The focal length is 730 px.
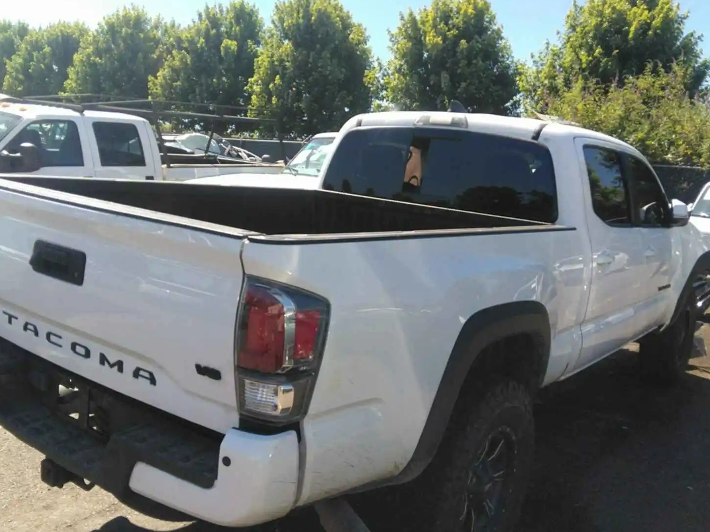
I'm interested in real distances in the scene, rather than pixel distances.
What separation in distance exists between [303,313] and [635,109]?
18403 mm

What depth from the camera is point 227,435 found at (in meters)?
2.19

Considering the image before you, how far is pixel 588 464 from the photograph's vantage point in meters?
4.52

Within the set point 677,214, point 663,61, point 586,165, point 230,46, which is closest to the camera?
point 586,165

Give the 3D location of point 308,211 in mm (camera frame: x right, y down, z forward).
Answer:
(-292, -344, 4614)

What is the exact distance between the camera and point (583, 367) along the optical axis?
14.3ft

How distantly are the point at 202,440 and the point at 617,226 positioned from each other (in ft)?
10.0

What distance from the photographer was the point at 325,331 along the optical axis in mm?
2215

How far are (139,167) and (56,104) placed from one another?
46.3 inches

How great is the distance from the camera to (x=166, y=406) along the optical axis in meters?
2.45

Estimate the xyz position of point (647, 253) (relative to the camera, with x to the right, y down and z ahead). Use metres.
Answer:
(1.96, -0.08, 4.86)

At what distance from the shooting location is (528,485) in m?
3.92

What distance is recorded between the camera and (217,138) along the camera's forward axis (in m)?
20.0

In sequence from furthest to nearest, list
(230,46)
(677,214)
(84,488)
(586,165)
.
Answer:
(230,46) → (677,214) → (586,165) → (84,488)

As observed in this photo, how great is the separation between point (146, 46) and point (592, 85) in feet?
90.7

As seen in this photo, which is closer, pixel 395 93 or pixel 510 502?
pixel 510 502

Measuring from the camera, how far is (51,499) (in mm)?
3625

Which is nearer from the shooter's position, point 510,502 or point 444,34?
point 510,502

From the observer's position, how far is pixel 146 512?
2.46m

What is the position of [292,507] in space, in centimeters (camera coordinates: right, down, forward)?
(-20, 76, 226)

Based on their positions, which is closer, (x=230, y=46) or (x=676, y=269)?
(x=676, y=269)

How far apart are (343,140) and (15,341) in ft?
8.36

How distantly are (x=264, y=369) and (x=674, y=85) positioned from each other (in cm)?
1951
